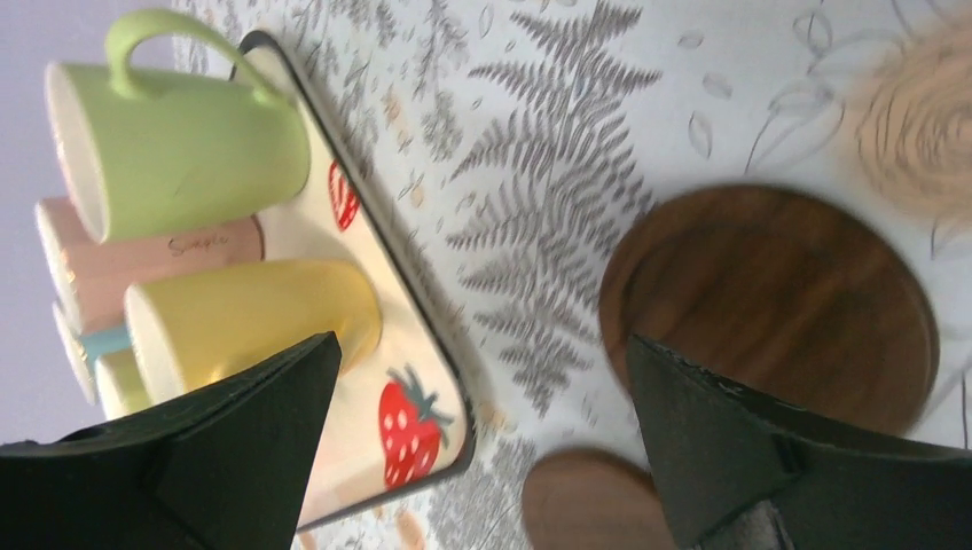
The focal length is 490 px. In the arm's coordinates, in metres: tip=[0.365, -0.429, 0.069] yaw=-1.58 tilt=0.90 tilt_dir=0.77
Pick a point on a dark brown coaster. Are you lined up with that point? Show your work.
Dark brown coaster: at (754, 280)
Where the gripper would land, going straight down: (574, 300)
Error right in the picture ≈ 0.061 m
Error up in the picture ≈ 0.022 m
Picture right, in the arm's axes = (cos(yaw), sin(yaw)) = (cos(-1.58), sin(-1.58)) = (-0.009, -1.000)
Picture up, in the arm's axes = (-sin(yaw), cos(yaw)) = (1.000, -0.009)
Move = error right × picture right + error up × picture up = 0.061 × (-0.009, -1.000) + 0.022 × (1.000, -0.009) = (0.021, -0.061) m
Goal = tip + move = (0.365, -0.429) + (0.021, -0.061) = (0.386, -0.490) m
Distance to move = √(0.021² + (-0.061)²) = 0.065 m
Lined up (within 0.02 m)? 0.065 ≥ 0.02, so no
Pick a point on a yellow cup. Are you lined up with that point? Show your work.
Yellow cup: at (217, 317)
Where the gripper would land, going straight down: (574, 300)
Error right in the picture ≈ -0.123 m
Error up in the picture ≈ -0.013 m
Picture right, in the arm's axes = (cos(yaw), sin(yaw)) = (cos(-1.58), sin(-1.58)) = (-0.009, -1.000)
Picture up, in the arm's axes = (-sin(yaw), cos(yaw)) = (1.000, -0.009)
Move = error right × picture right + error up × picture up = -0.123 × (-0.009, -1.000) + (-0.013) × (1.000, -0.009) = (-0.012, 0.123) m
Goal = tip + move = (0.365, -0.429) + (-0.012, 0.123) = (0.353, -0.306) m
Distance to move = √((-0.012)² + 0.123²) = 0.124 m
Lined up (within 0.02 m)? 0.124 ≥ 0.02, so no
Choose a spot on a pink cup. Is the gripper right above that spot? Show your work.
Pink cup: at (95, 269)
Where the gripper would land, going straight down: (574, 300)
Error right in the picture ≈ -0.240 m
Error up in the picture ≈ -0.009 m, after correcting for the viewing angle (in raw pixels, the point is above the landing spot)
Picture right, in the arm's axes = (cos(yaw), sin(yaw)) = (cos(-1.58), sin(-1.58)) = (-0.009, -1.000)
Picture up, in the arm's axes = (-sin(yaw), cos(yaw)) = (1.000, -0.009)
Move = error right × picture right + error up × picture up = -0.240 × (-0.009, -1.000) + (-0.009) × (1.000, -0.009) = (-0.007, 0.240) m
Goal = tip + move = (0.365, -0.429) + (-0.007, 0.240) = (0.358, -0.189) m
Distance to move = √((-0.007)² + 0.240²) = 0.240 m
Lined up (within 0.02 m)? 0.240 ≥ 0.02, so no
